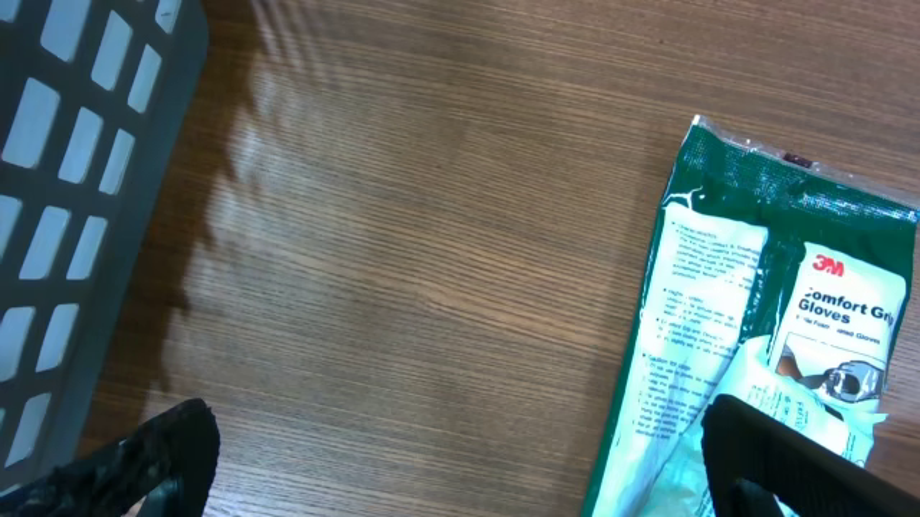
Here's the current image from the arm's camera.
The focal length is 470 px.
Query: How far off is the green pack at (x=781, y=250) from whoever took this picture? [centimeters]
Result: 23.0 centimeters
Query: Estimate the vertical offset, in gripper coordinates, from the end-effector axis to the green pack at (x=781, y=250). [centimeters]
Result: down by 2.5 centimeters
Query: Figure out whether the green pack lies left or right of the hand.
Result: right
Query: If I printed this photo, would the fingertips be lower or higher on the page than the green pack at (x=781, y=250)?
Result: lower
